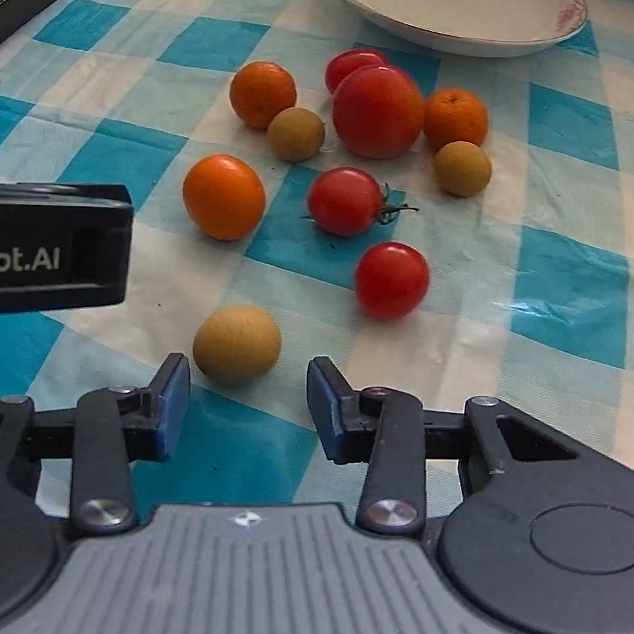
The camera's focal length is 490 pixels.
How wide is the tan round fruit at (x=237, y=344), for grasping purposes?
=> Something like 1.2 inches.
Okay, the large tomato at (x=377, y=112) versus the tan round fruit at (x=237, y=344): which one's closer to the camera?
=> The tan round fruit is nearer the lens.
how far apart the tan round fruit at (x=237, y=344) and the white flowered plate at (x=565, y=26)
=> approx 10.8 inches
